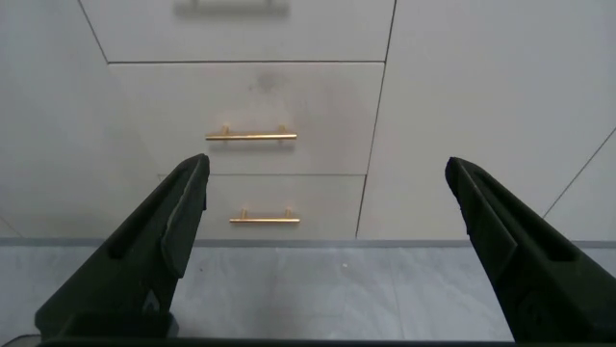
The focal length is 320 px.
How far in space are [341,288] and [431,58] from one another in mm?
507

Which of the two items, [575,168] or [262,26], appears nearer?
[262,26]

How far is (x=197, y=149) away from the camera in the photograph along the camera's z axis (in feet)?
1.843

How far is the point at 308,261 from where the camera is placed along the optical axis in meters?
0.750

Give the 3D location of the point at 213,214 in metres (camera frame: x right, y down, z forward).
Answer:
(-0.208, 0.093, 0.705)

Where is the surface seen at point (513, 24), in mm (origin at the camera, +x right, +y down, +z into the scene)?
(268, -192, 407)

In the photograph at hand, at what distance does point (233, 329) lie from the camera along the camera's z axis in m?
0.665

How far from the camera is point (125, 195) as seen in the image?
25.86 inches

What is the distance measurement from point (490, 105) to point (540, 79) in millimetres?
71

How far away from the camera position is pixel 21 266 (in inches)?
30.16

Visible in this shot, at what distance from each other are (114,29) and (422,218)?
661 mm

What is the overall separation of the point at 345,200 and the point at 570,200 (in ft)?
1.578

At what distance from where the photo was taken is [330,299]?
0.695 m

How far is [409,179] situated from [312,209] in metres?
0.213

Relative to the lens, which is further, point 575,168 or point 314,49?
point 575,168

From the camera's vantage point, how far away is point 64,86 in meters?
0.473

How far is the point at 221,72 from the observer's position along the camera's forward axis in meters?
0.455

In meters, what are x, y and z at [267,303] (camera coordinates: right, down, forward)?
(-0.087, 0.287, 0.694)

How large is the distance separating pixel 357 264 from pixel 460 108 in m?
0.420

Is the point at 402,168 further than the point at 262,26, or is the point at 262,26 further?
the point at 402,168

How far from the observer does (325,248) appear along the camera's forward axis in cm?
77.3
